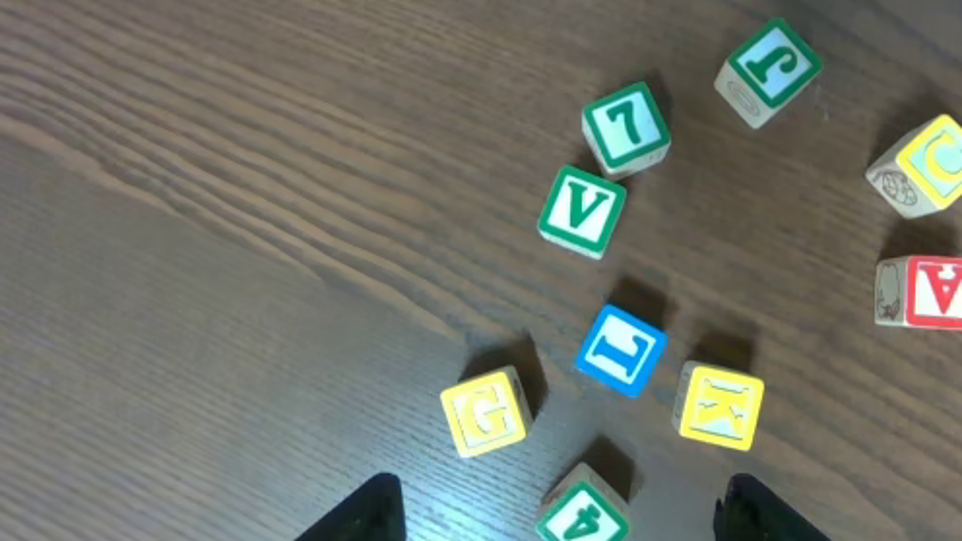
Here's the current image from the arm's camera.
### Compute the depth of the green block seen at (x=582, y=208) in camera coordinates.
about 266 millimetres

### How far is the blue cube seen at (x=621, y=351) from me, looking through this camera?
about 262 millimetres

### How much is the width of the green block seen at (x=582, y=208)?
about 29 millimetres

